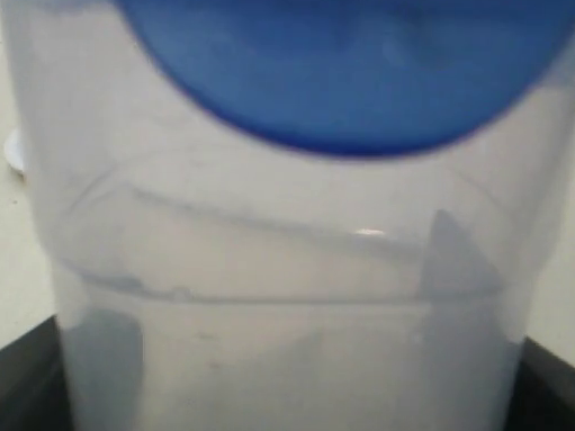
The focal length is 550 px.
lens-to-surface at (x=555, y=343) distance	20.9 cm
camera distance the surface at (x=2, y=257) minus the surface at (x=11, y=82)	-12.0 cm
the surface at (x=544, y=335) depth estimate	21.2 cm
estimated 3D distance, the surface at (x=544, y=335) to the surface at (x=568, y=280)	3.2 cm
